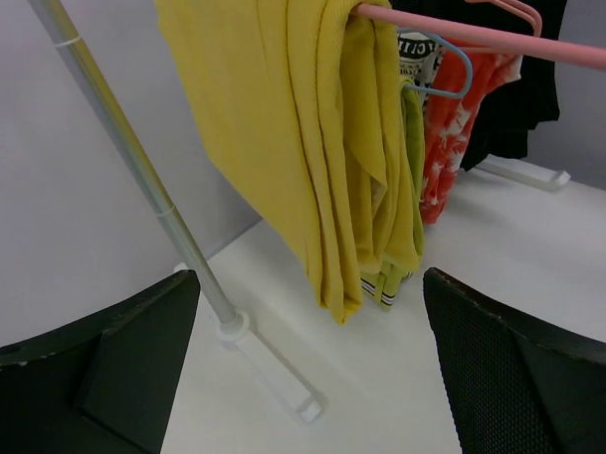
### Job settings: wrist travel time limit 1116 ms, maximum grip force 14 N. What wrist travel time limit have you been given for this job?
1116 ms

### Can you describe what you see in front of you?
I see my two dark gripper fingers open over a pale surface, facing a rack with a pink bar from which yellow, red and black fabric items hang.

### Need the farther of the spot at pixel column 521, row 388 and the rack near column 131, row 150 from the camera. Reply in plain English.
The rack near column 131, row 150 sits farther back.

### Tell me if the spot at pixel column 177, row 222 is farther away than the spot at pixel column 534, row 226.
No.

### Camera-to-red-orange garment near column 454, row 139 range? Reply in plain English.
The red-orange garment near column 454, row 139 sits about 46cm away.

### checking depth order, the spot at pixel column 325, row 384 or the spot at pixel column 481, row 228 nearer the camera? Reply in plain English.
It's the spot at pixel column 325, row 384.

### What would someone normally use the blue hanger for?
It is normally used to hang up clothes.

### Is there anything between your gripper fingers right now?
No, they are empty.

